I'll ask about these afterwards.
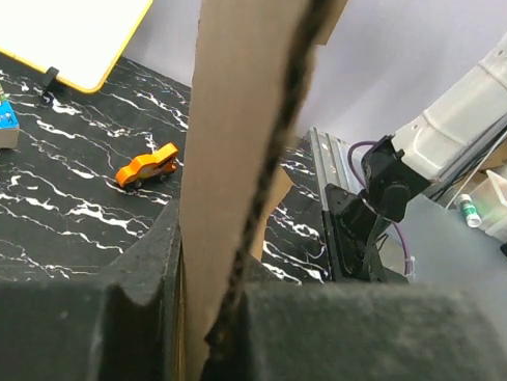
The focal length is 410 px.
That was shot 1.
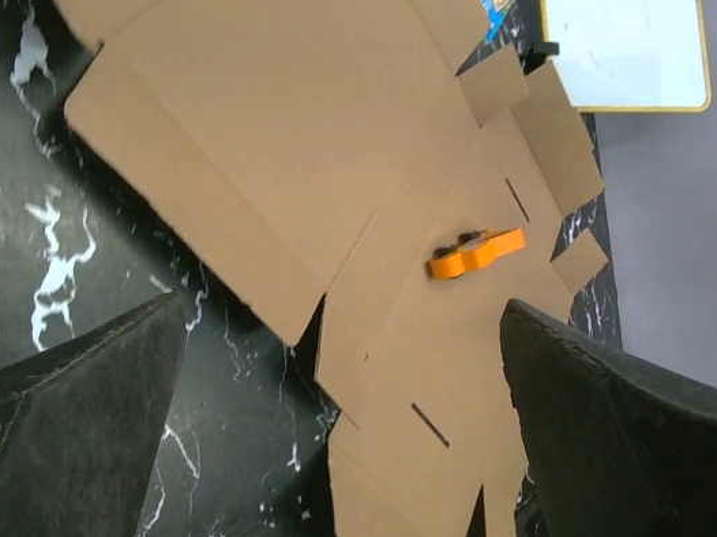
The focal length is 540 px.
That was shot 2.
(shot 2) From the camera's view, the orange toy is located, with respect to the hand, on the right.
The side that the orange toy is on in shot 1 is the left.
